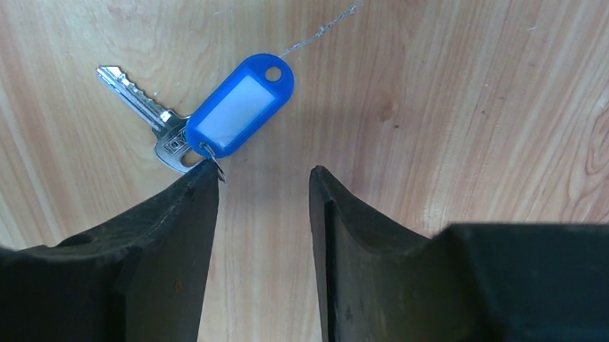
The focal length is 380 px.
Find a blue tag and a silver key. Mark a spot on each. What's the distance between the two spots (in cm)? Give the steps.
Blue tag: pixel (254, 92), depth ≈ 13.9 cm
Silver key: pixel (166, 123), depth ≈ 14.6 cm
Offset across the image ≈ 3.6 cm
Depth offset = 14.6 - 13.9 = 0.7 cm
Total distance = sqrt(offset across the image^2 + depth offset^2) = sqrt(3.6^2 + 0.7^2) = 3.7 cm
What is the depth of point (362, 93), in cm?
14.6
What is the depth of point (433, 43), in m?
0.138
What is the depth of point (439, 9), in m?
0.131
